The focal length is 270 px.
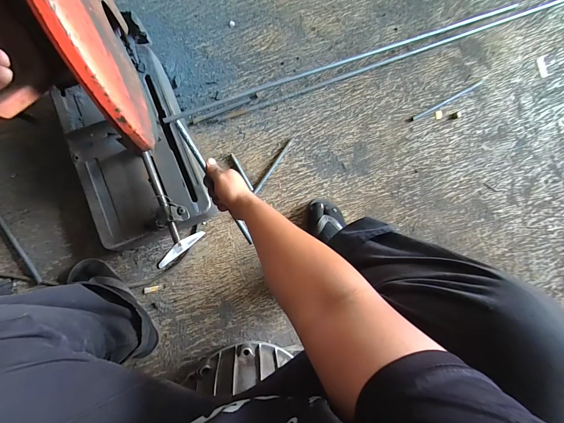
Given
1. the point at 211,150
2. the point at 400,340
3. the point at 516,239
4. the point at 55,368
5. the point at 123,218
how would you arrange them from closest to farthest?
the point at 400,340
the point at 55,368
the point at 123,218
the point at 211,150
the point at 516,239

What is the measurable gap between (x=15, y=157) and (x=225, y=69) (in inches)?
22.20

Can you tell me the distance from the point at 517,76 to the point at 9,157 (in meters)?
1.40

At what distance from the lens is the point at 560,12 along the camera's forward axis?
863 millimetres

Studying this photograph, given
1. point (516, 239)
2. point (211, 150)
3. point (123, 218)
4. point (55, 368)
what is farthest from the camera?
point (516, 239)

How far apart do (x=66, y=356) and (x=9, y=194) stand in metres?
0.56

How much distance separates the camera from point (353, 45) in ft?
2.46

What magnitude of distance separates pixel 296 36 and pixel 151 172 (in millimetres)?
554

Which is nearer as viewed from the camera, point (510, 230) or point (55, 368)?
point (55, 368)

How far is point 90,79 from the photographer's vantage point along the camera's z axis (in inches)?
10.21

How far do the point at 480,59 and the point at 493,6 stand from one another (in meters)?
0.18

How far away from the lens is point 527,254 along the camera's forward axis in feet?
2.50

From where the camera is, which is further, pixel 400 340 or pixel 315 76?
pixel 315 76

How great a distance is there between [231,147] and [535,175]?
2.832 ft

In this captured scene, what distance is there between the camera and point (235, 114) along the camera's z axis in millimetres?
700

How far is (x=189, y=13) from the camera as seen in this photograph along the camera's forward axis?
71.7 cm

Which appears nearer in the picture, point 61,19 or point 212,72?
point 61,19

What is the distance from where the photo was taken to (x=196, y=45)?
70.9cm

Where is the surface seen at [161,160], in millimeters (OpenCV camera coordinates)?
(-278, -118, 598)

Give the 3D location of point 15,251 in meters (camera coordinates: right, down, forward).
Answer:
(-0.619, 0.093, 0.593)

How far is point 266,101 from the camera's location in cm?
71.1

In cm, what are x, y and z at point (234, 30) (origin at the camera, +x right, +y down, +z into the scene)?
(-13.3, -50.5, 72.7)

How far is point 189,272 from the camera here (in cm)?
64.5
